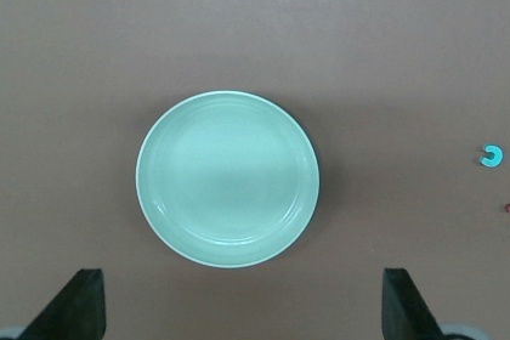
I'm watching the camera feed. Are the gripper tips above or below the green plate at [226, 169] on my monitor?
The gripper tips appear below the green plate at [226, 169] in the camera image.
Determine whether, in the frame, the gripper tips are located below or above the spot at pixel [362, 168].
In the frame, the gripper tips are below the spot at pixel [362, 168].
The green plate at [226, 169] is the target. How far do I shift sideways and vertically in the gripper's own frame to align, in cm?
You'd move 4.4 cm to the left and 4.5 cm down.
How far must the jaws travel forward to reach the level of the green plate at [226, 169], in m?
Still 0.358 m.
